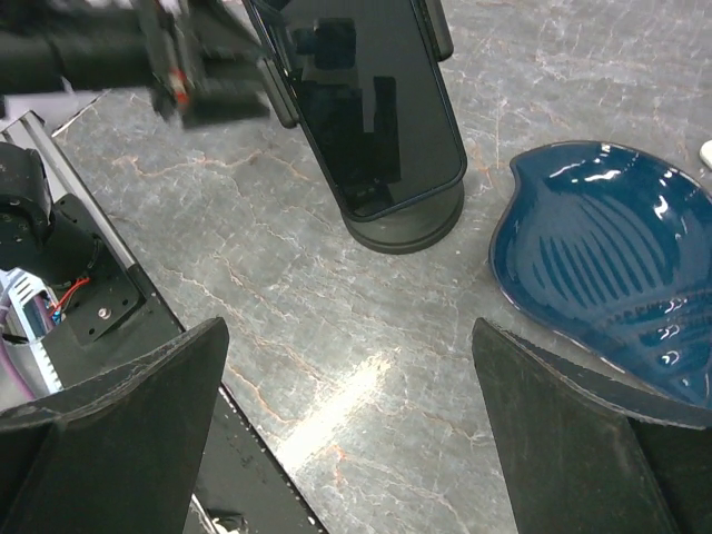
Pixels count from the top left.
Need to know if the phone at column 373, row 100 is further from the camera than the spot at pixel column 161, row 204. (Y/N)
N
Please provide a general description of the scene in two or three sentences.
A dark phone rests in a dark stand on a grey, marble-patterned surface, with a glossy blue dish to its right. Two dark gripper fingers extend into the view from the bottom corners. Further dark robotic parts, a black and metallic frame, and some wiring are visible on the left.
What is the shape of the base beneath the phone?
Round, like a short cylinder
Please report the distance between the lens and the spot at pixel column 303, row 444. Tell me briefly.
Estimated at 33 centimetres.
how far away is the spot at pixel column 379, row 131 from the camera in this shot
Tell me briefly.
The depth is 23 centimetres.
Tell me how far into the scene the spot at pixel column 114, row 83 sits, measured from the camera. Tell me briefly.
30 centimetres, roughly.
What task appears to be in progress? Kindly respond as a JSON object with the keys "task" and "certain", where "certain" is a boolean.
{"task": "robotic manipulation involving a phone and its stand on a tabletop", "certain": false}
